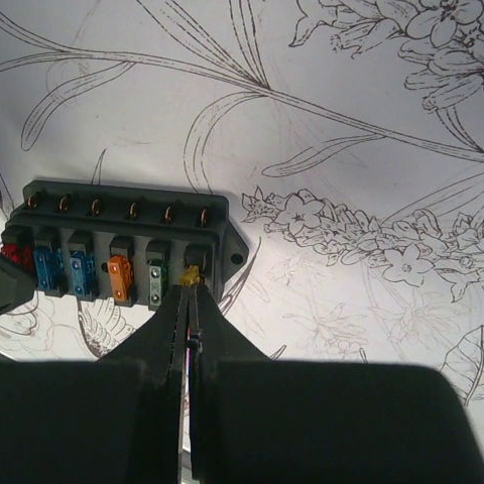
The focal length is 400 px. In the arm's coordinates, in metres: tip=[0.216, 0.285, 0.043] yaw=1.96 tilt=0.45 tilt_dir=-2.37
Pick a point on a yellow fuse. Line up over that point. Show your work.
Yellow fuse: at (189, 277)
Spot straight below the gripper: (186, 271)
Error right in the image ~ 0.003 m
Error up in the image ~ 0.005 m
Image right, in the arm's axes = (cos(yaw), sin(yaw)) = (cos(1.96), sin(1.96)) = (-0.379, 0.925)
Image up, in the arm's axes = (-sin(yaw), cos(yaw)) = (-0.925, -0.379)
Move = error right * image right + error up * image up = 0.003 * (-0.379, 0.925) + 0.005 * (-0.925, -0.379) = (-0.006, 0.001) m
Target = tip + move = (0.216, 0.285) + (-0.006, 0.001) = (0.210, 0.286) m
Length of the move = sqrt((-0.006)**2 + 0.001**2) = 0.006 m
Lined up before the move (within 0.02 m)? 0.006 < 0.02, so yes
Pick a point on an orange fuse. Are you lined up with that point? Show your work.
Orange fuse: at (120, 267)
Spot straight below the gripper: (186, 271)
Error right in the image ~ -0.026 m
Error up in the image ~ 0.003 m
Image right, in the arm's axes = (cos(yaw), sin(yaw)) = (cos(1.96), sin(1.96)) = (-0.379, 0.925)
Image up, in the arm's axes = (-sin(yaw), cos(yaw)) = (-0.925, -0.379)
Move = error right * image right + error up * image up = -0.026 * (-0.379, 0.925) + 0.003 * (-0.925, -0.379) = (0.007, -0.025) m
Target = tip + move = (0.216, 0.285) + (0.007, -0.025) = (0.223, 0.260) m
Length of the move = sqrt(0.007**2 + (-0.025)**2) = 0.026 m
Lined up (within 0.02 m)? 0.026 >= 0.02, so no
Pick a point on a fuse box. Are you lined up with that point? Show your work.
Fuse box: at (120, 242)
Spot straight below the gripper: (186, 271)
Error right in the image ~ -0.027 m
Error up in the image ~ 0.012 m
Image right, in the arm's axes = (cos(yaw), sin(yaw)) = (cos(1.96), sin(1.96)) = (-0.379, 0.925)
Image up, in the arm's axes = (-sin(yaw), cos(yaw)) = (-0.925, -0.379)
Move = error right * image right + error up * image up = -0.027 * (-0.379, 0.925) + 0.012 * (-0.925, -0.379) = (-0.001, -0.030) m
Target = tip + move = (0.216, 0.285) + (-0.001, -0.030) = (0.215, 0.255) m
Length of the move = sqrt((-0.001)**2 + (-0.030)**2) = 0.030 m
Lined up (within 0.02 m)? 0.030 >= 0.02, so no
